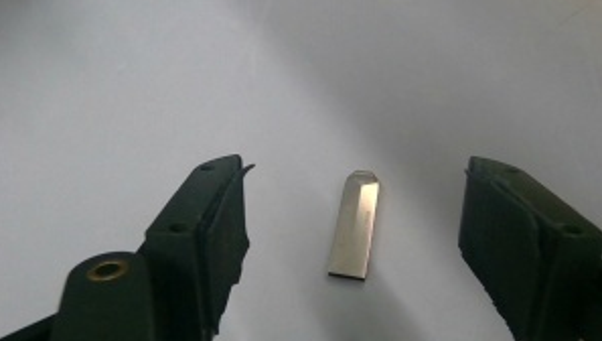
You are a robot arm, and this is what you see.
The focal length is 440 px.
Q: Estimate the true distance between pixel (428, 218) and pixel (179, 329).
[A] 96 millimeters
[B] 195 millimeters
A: [A]
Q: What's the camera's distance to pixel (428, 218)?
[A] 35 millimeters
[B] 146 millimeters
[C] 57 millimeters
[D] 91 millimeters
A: [B]
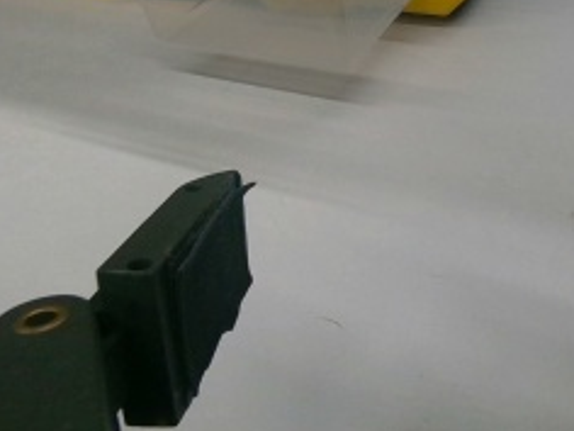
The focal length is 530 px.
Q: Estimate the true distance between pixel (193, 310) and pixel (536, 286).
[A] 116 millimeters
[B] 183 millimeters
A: [A]
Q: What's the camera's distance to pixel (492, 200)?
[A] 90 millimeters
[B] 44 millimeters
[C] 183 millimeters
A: [C]
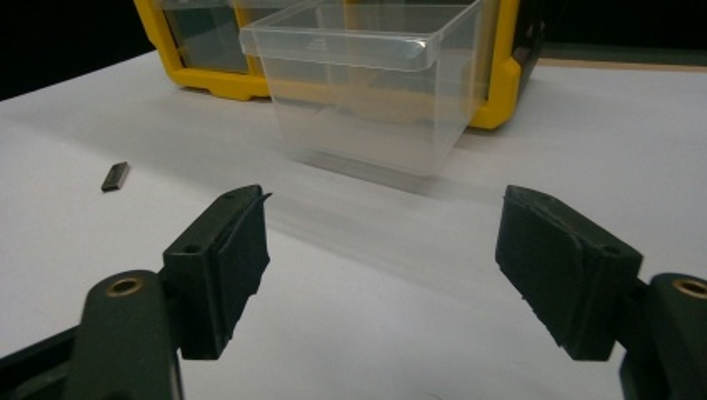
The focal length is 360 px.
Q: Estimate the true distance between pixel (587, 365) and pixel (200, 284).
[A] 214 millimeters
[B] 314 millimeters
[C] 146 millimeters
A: [C]
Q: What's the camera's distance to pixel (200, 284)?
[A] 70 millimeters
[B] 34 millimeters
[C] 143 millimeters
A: [A]
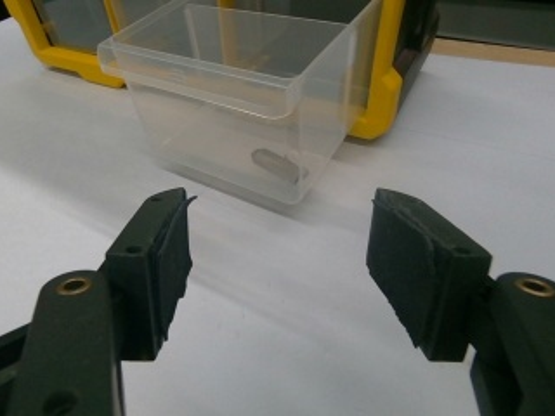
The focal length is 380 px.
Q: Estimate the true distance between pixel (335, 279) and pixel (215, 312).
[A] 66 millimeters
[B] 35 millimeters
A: [A]
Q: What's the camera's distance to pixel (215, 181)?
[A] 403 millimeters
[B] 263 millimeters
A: [B]
